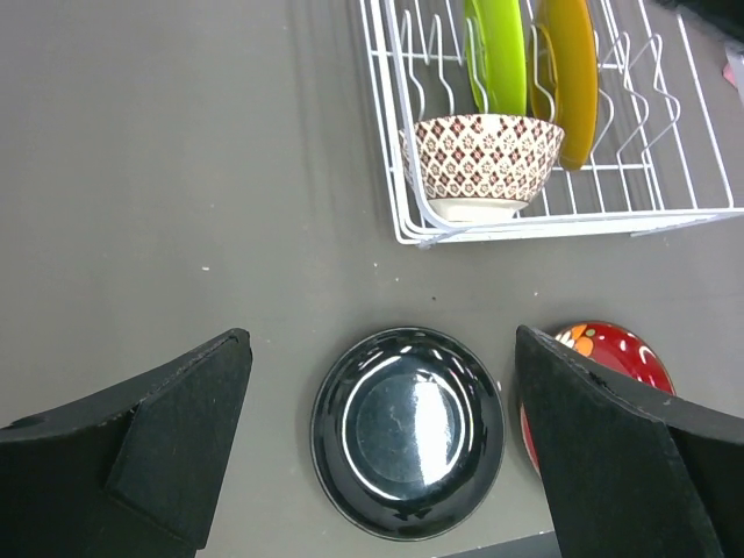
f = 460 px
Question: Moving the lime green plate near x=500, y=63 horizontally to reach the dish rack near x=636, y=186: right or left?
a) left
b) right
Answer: b

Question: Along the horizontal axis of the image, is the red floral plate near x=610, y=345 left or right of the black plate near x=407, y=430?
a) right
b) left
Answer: a

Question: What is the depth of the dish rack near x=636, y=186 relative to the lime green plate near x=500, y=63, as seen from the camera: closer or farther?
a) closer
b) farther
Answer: b

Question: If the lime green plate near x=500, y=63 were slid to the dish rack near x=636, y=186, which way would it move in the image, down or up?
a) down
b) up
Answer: a

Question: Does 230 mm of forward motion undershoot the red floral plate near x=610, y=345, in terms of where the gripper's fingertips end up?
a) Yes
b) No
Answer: b

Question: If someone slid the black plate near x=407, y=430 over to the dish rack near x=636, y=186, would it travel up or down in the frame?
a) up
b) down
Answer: a

